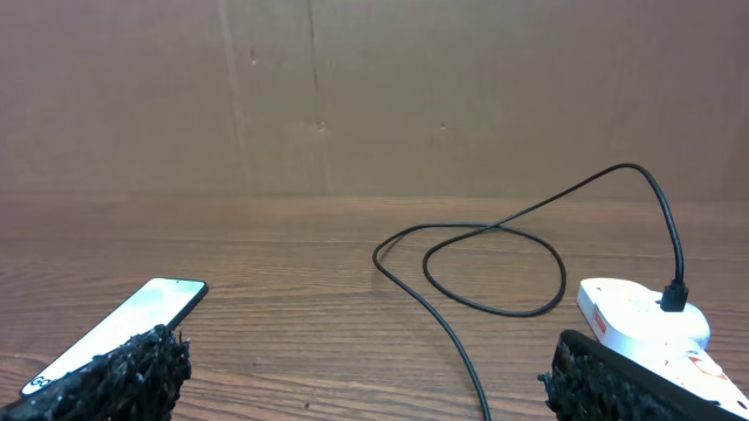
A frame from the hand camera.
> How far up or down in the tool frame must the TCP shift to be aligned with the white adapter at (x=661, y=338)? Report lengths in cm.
down: 12.4
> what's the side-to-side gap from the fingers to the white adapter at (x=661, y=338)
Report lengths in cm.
right: 20.6
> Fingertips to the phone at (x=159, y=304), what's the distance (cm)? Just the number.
37.8
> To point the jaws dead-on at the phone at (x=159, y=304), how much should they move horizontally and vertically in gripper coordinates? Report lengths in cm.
left: 22.3 and down: 18.4
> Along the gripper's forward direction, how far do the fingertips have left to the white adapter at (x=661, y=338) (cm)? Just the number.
13.5
